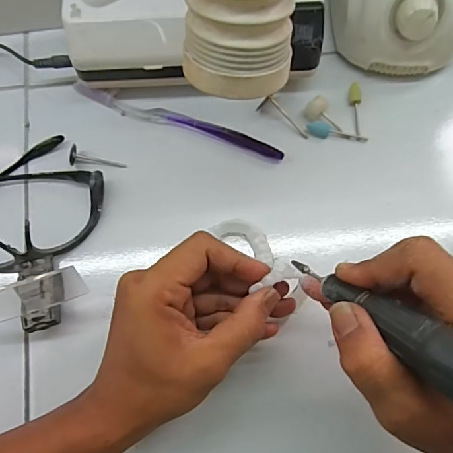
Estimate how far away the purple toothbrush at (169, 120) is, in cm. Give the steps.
Edge pixels: (77, 90), (284, 154)
Physical size parallel to the image plane ≈ 18.0 cm
Apparent size = √((284 − 77)² + (154 − 90)²) = 217 px
Focal length ≈ 440 px
Distance = focal length × physical size ÷ apparent size = 440 × 18.0 ÷ 217 = 36.5 cm
